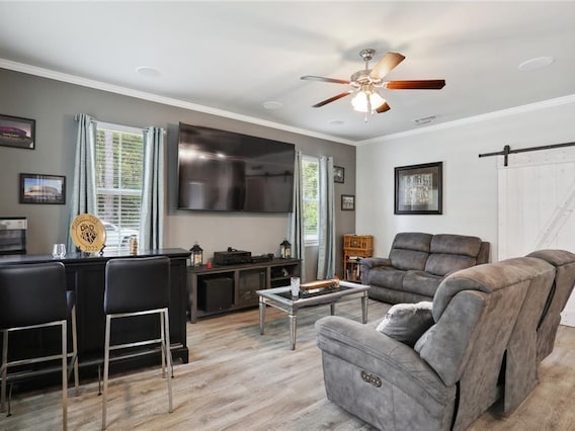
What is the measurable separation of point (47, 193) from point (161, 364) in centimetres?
218

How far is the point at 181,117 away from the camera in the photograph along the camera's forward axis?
4.32 metres

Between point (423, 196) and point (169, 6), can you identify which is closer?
point (169, 6)

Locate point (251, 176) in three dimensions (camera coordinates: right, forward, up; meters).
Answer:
(-0.55, 4.86, 0.59)

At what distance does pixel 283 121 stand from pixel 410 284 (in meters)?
3.09

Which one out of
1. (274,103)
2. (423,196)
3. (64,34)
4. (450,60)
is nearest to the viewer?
(64,34)

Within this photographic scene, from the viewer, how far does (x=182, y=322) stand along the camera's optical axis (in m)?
2.92

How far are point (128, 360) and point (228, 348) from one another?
924 mm

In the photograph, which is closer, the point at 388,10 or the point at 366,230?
the point at 388,10

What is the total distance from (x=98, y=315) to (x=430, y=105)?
454 cm

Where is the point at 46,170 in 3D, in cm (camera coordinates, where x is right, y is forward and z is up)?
(-256, 334, 48)

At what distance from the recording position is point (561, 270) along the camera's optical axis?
7.87 ft

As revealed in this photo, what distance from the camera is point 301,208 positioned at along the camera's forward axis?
5.50 metres

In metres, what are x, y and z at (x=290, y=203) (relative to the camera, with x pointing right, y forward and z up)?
(0.03, 5.33, 0.19)

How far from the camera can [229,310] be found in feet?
13.9

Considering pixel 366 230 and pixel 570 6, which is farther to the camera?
pixel 366 230

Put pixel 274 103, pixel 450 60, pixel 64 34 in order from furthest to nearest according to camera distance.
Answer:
pixel 274 103, pixel 450 60, pixel 64 34

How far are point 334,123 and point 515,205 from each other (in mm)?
2814

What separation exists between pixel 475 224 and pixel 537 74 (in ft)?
7.15

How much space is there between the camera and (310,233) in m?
5.86

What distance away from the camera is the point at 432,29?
8.71 ft

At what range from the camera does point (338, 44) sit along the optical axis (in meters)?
2.85

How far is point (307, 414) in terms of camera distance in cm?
215
